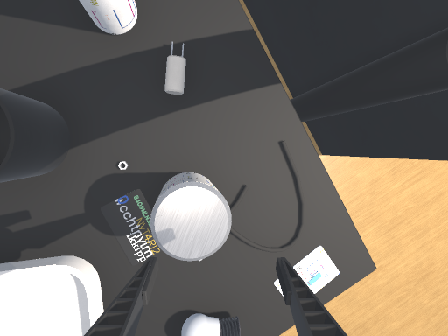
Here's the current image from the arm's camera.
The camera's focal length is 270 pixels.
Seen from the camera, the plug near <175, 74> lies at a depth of 31.7 cm.
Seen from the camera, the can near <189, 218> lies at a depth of 24.3 cm.
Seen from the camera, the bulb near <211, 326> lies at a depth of 33.6 cm.
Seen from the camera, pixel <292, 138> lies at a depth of 36.8 cm.
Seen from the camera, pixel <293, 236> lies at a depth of 37.8 cm.
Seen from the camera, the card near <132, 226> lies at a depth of 34.2 cm.
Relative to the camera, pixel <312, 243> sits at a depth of 38.3 cm.
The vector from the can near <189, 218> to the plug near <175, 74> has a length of 17.4 cm.
